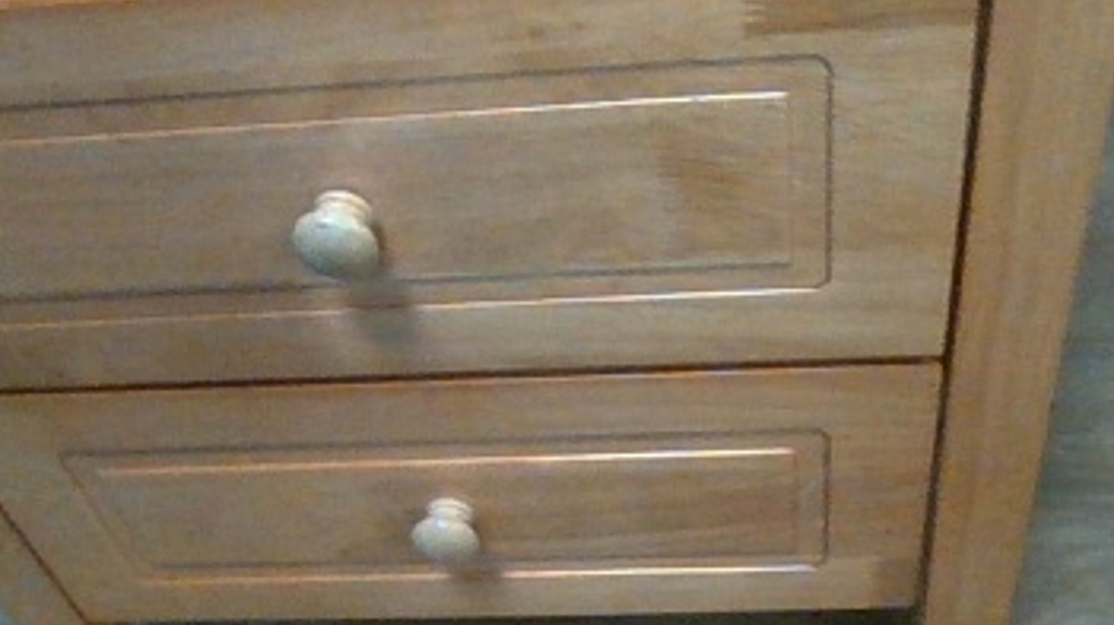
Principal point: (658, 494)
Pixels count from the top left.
**Question:** Measured from the camera, what are the coordinates of the small round knob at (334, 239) along x right, y down, z forward? Please use inches.
**Answer:** (-3.8, -3.0, 14.6)

